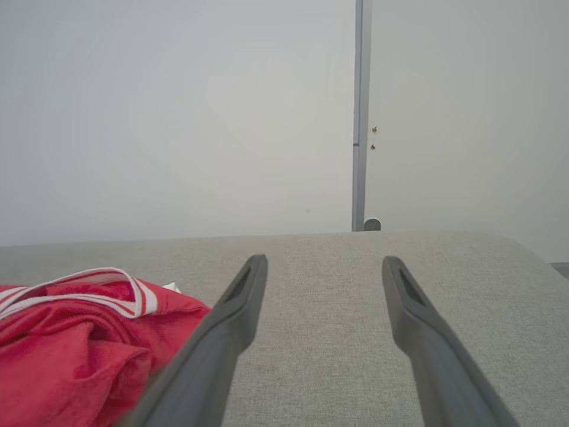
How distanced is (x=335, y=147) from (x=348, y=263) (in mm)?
294

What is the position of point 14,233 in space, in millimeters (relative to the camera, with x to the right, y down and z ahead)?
(-638, 47, 746)

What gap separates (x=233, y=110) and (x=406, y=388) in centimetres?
52.7

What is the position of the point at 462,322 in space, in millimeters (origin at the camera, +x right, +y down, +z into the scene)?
(179, 111, 275)

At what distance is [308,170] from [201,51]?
0.292 m

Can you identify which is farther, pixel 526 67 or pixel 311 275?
pixel 526 67

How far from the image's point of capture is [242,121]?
58.7 centimetres

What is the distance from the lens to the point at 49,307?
20.3 cm

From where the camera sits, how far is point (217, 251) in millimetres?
437

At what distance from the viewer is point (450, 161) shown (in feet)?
2.108

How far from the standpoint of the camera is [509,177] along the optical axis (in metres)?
0.644

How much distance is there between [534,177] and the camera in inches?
25.11

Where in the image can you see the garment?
(61,338)

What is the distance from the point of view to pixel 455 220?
0.710 meters

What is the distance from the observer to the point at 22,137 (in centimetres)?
63.6

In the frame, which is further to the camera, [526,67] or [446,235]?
[526,67]

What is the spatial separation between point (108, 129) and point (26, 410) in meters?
0.571

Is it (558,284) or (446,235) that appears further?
(446,235)
